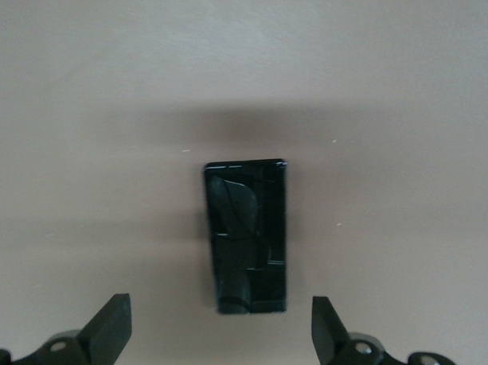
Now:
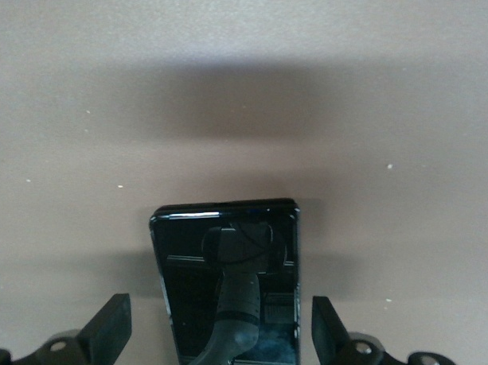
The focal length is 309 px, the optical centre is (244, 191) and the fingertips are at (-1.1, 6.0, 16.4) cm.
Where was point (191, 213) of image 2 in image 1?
[226, 166]
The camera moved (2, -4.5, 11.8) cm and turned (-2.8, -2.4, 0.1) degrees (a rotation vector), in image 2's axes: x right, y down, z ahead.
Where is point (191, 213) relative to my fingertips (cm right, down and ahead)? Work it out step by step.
In image 1: (226, 166)
Lens distortion: small
Corrected for the turn = (226, 166) rotated by (2.8, 2.4, -0.1) degrees = (239, 151)
Shift in y = 151 - 213 = -62 px
Pixels from centre = 151 - 191 = -40 px
Depth = (focal length * move down - pixels from centre * move ahead) / shift = (309 * (-4.5) - (-40) * 11.8) / (-62) = (-1390.5 - (-472)) / (-62) = -918.5 / (-62) = 14.8 cm
Right of the camera = (x - centre x) * depth / focal length = (191 - 244) * 14.8 / 309 = -2.5 cm
Down from the camera = (y - centre y) * depth / focal length = (213 - 191) * 14.8 / 309 = 1.1 cm
From the fingertips = (right, down, depth) - fingertips = (-2.5, 1.1, 14.8) - (-1.1, 6.0, 16.4) = (-1.4, -4.9, -1.6) cm
Between the fingers? no
